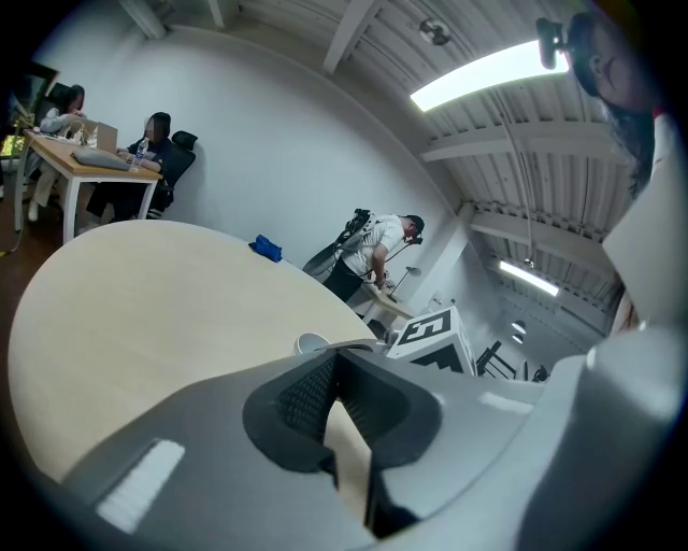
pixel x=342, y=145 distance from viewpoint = 1.58 metres.
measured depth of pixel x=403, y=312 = 1.60 metres.
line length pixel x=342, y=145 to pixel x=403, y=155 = 0.86 metres.
